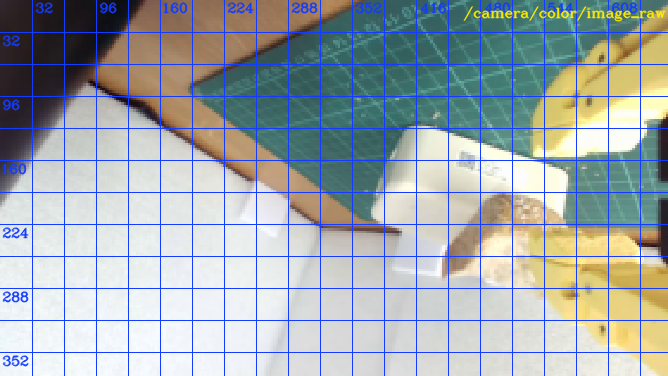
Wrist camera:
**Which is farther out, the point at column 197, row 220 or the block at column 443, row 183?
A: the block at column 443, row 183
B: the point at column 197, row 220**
B: the point at column 197, row 220

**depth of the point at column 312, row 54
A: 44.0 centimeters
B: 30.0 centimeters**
B: 30.0 centimeters

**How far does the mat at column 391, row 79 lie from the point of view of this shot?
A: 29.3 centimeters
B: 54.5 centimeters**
A: 29.3 centimeters

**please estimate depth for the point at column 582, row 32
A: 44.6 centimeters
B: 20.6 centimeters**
B: 20.6 centimeters

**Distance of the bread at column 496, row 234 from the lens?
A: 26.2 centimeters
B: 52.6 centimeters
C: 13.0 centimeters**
A: 26.2 centimeters

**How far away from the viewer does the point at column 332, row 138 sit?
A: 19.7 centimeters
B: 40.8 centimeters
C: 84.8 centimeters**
B: 40.8 centimeters

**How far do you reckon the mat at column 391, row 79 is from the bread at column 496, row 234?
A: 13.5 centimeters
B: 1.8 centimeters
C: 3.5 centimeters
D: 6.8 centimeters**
A: 13.5 centimeters

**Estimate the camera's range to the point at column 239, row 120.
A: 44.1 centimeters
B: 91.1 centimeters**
A: 44.1 centimeters

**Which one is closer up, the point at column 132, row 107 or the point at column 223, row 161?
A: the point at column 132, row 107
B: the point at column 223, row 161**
A: the point at column 132, row 107

